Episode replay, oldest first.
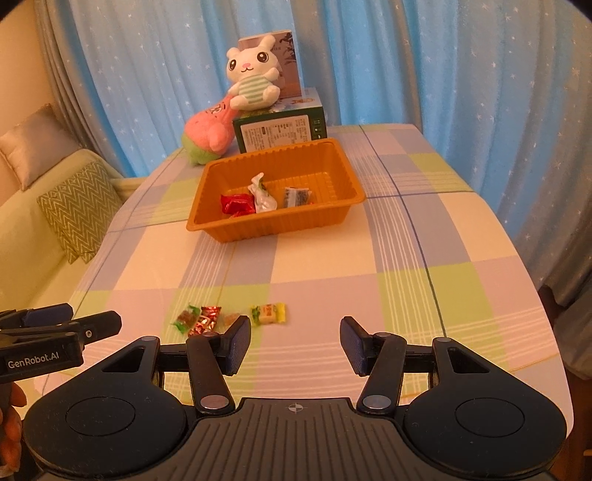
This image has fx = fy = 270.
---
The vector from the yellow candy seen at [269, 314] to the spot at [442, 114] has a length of 0.84 metres.
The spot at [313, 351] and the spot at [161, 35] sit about 1.17 metres from each other.
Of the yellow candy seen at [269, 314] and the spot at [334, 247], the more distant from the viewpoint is the spot at [334, 247].
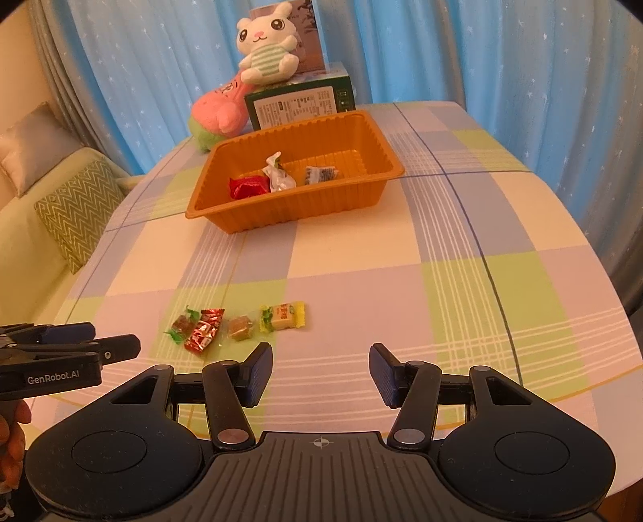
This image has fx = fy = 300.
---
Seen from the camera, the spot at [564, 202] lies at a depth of 0.79 metres.
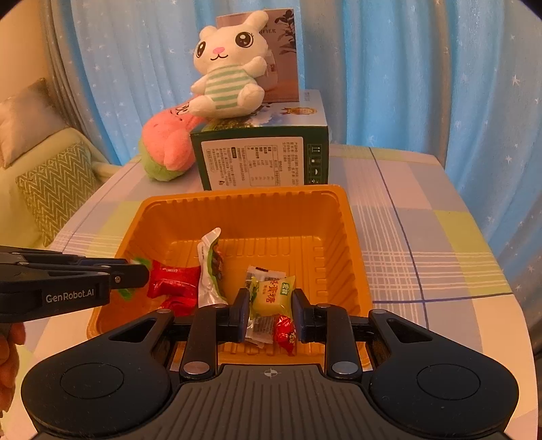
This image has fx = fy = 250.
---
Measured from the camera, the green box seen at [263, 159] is 0.36 metres away.
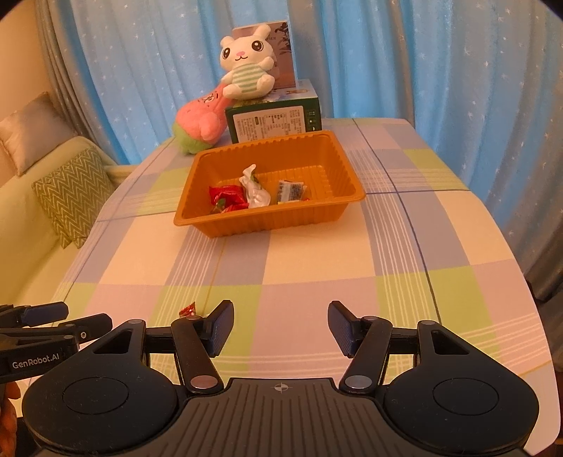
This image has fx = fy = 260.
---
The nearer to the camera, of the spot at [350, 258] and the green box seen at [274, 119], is the spot at [350, 258].
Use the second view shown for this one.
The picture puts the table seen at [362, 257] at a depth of 0.33 metres.
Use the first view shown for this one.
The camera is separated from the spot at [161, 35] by 0.72 metres.
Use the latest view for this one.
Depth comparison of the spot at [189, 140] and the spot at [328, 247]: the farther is the spot at [189, 140].
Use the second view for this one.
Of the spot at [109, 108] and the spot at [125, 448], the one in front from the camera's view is the spot at [125, 448].
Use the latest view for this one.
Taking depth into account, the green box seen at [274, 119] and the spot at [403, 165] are 0.29 metres apart.
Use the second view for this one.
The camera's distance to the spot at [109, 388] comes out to 0.27 metres.
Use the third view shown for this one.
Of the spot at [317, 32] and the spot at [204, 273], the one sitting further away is the spot at [317, 32].
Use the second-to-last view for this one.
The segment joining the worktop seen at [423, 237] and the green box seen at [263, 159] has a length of 0.26 metres.
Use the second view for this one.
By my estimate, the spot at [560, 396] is 0.18 metres from the camera.
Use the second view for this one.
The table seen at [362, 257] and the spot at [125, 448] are 0.31 metres apart.
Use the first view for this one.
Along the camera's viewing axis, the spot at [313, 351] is 0.30 metres out.
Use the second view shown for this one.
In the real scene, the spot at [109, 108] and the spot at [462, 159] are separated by 1.47 metres, point to point.
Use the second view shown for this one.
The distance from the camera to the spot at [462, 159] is 0.43 metres.
